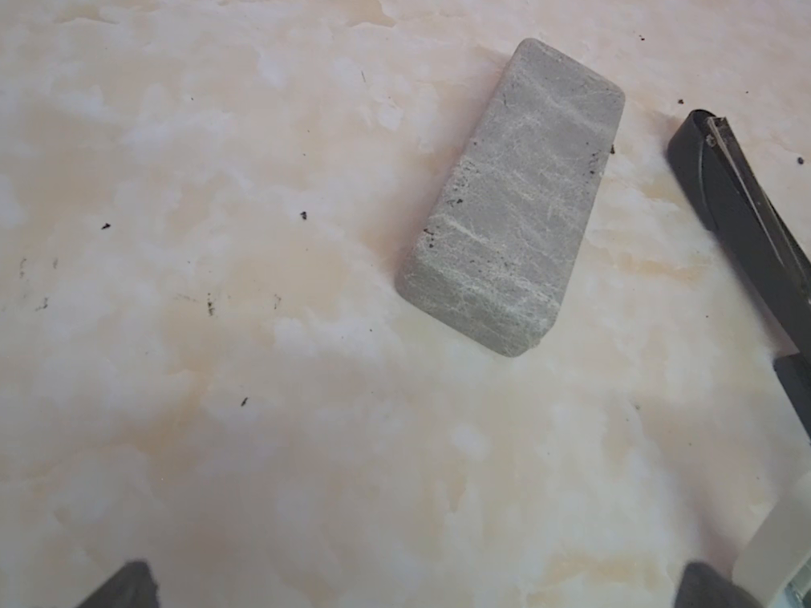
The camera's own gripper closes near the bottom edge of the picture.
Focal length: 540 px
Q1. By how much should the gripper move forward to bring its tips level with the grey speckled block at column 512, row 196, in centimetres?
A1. around 16.8cm

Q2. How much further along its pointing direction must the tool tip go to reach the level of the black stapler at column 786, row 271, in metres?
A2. around 0.184m

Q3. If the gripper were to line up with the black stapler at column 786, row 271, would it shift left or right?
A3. right

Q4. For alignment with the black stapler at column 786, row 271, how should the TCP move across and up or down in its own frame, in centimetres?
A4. 19.5cm to the right and 3.0cm down

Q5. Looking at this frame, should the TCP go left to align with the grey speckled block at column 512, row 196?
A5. no

